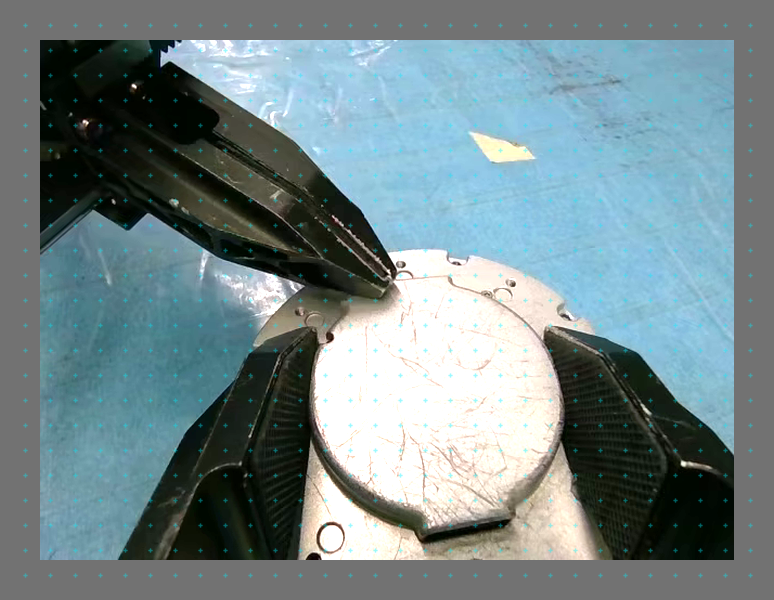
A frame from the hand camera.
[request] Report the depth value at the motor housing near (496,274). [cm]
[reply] 12 cm
